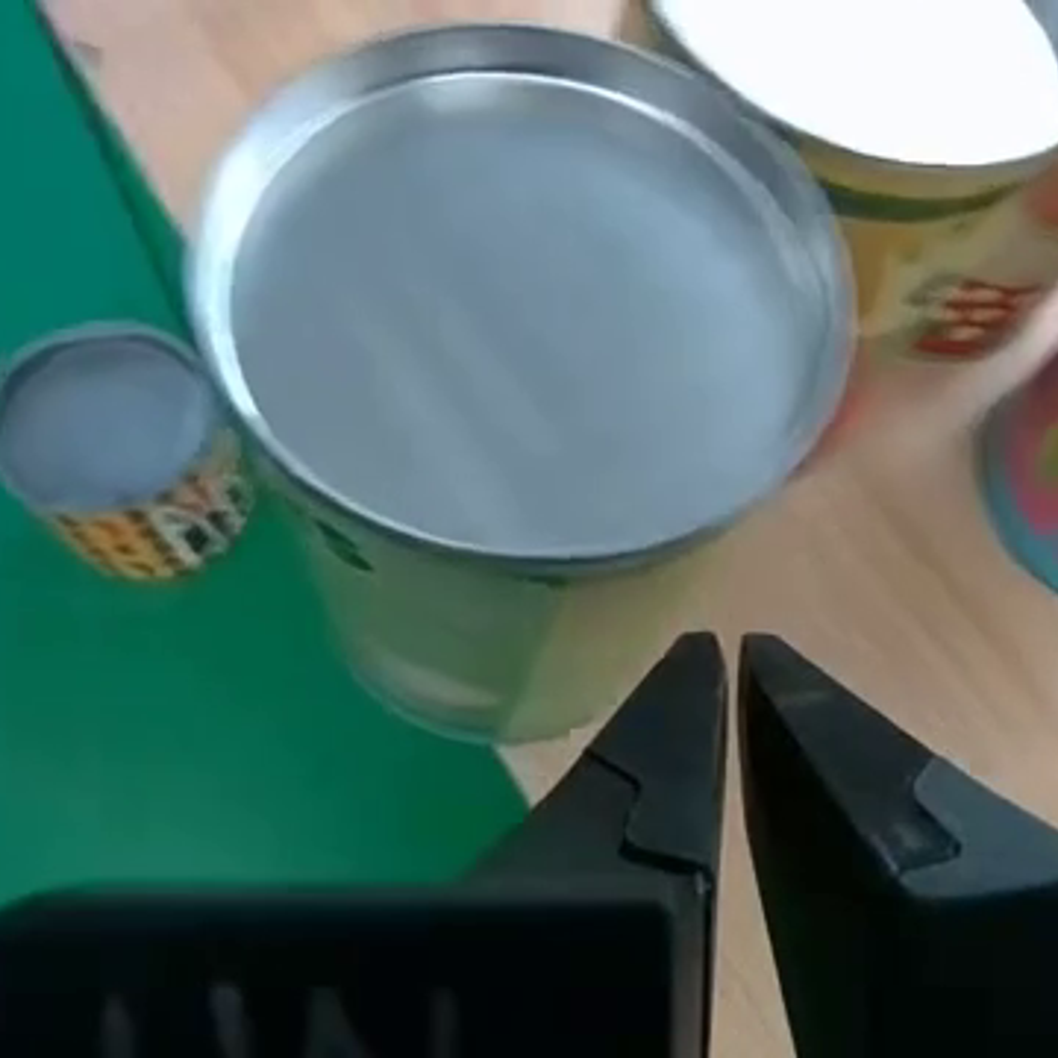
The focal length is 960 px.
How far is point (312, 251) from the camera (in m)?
0.106
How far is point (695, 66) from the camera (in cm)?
12.4
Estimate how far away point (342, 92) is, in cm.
11.3
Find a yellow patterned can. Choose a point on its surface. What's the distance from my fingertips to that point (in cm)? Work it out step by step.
Where the fingertips would meet: pixel (745, 687), depth ≈ 10.9 cm
Yellow patterned can: pixel (107, 439), depth ≈ 28.0 cm
Forward = object depth - fingertip depth = 28.0 - 10.9 = 17.1 cm
Right of the fingertips ≈ -17.2 cm
Down from the fingertips ≈ -4.4 cm
Total distance = √(forward² + right² + down²) = √(17.1² + (-17.2)² + (-4.4)²) = 24.6 cm
